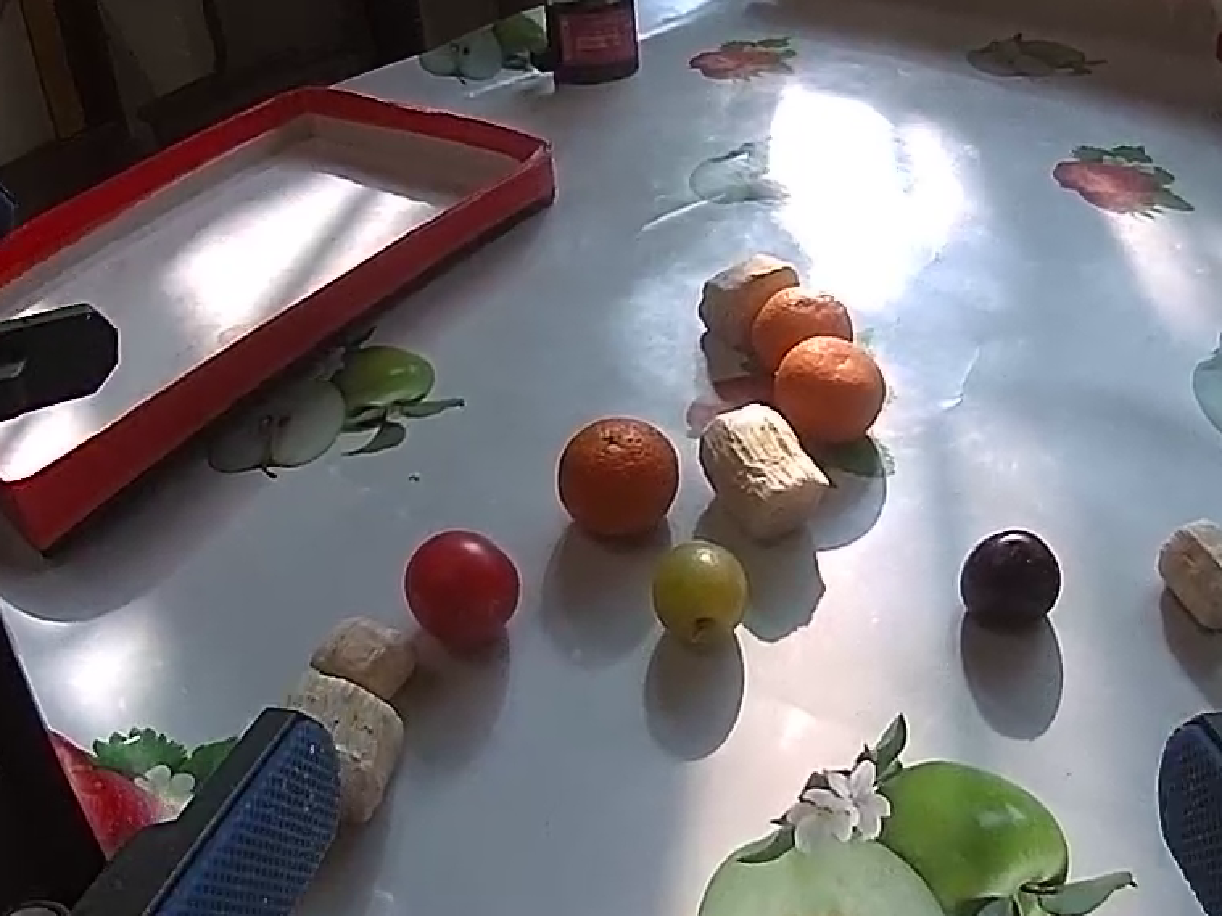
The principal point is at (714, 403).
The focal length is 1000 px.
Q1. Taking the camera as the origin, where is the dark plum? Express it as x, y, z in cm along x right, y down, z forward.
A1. (7.1, 3.8, 25.7)

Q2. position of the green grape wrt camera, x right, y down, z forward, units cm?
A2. (-1.1, 4.1, 25.6)

